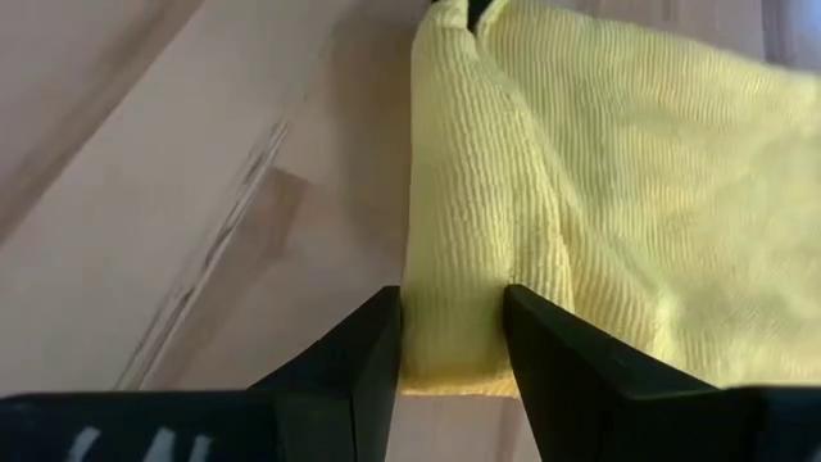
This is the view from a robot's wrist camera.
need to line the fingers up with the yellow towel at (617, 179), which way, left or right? Compared with the jaws, the yellow towel at (617, 179) is off to the right.
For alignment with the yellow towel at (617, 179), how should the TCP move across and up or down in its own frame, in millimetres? Aligning the claw with the yellow towel at (617, 179) in the gripper frame takes 62mm to the right and 22mm up.
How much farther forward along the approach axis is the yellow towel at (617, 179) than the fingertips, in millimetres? Depth-wise, along the approach, the yellow towel at (617, 179) lies in front of the fingers by 48mm.
